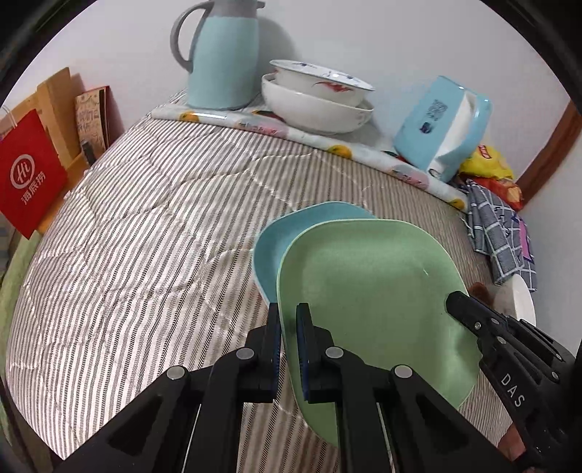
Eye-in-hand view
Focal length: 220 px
The spot at 327,255 — depth in cm? Answer: approx. 16.1 centimetres
Checking: how far is the spot at 262,198 from my camera right now in cm? Answer: approx. 24.5 centimetres
Which one's further back, the spot at 389,332 or the spot at 245,158? Answer: the spot at 245,158
